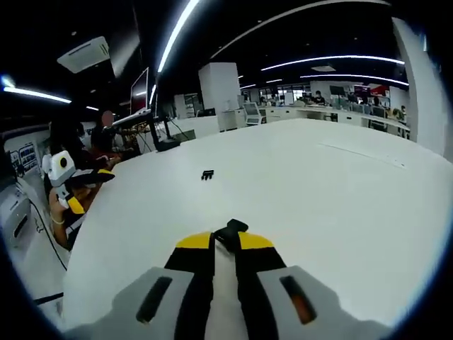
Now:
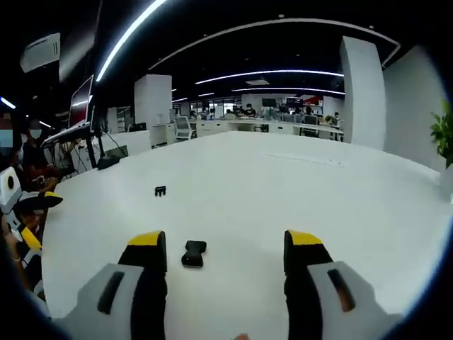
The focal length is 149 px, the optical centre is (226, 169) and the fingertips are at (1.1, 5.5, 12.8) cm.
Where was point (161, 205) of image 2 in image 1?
[206, 188]
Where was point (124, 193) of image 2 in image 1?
[174, 174]
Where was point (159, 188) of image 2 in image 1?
[207, 172]
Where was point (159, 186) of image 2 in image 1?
[207, 170]
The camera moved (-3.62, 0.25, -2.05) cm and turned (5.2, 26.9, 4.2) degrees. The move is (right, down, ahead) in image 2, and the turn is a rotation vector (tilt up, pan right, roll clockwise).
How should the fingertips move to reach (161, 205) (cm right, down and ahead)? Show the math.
Same point in image 1: (206, 188)
Lens distortion: too large to triangulate
Estimated depth ≈ 20.8 cm
Right of the camera ≈ -9.9 cm
Down from the camera ≈ 5.5 cm
Offset = (right, down, depth) − fingertips = (-9.9, 5.5, 20.8) − (1.1, 5.5, 12.8) = (-11.0, 0.0, 8.0) cm
Between the fingers? no
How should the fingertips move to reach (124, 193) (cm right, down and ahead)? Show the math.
Same point in image 1: (174, 174)
Lens distortion: too large to triangulate
Estimated depth ≈ 24.1 cm
Right of the camera ≈ -20.0 cm
Down from the camera ≈ 4.6 cm
Offset = (right, down, depth) − fingertips = (-20.0, 4.6, 24.1) − (1.1, 5.5, 12.8) = (-21.1, -0.9, 11.3) cm
Between the fingers? no
